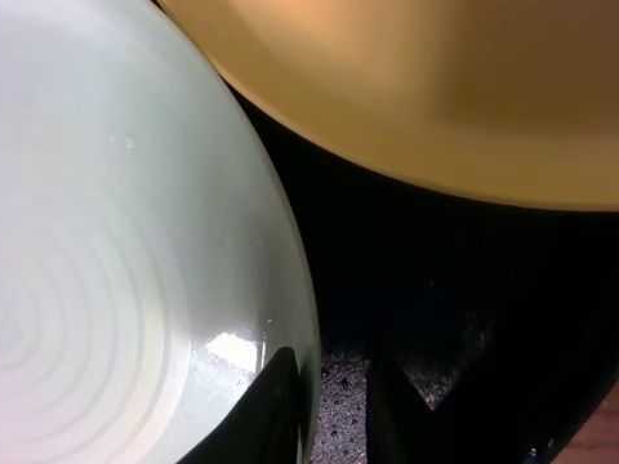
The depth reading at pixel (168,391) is 11.4 cm.
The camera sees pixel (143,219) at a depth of 10.8 cm.
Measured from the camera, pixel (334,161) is 10.1 cm away.
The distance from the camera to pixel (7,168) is 11.1 cm.
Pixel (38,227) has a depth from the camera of 11.3 cm.
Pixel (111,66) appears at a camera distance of 10.2 cm.
